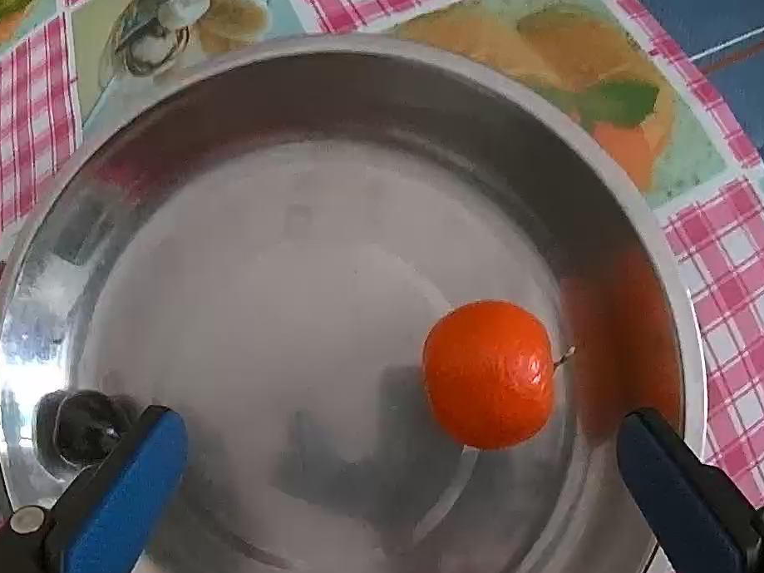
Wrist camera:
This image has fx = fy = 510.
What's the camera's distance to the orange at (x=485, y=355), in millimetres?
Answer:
122mm
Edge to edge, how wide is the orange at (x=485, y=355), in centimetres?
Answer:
3.3cm
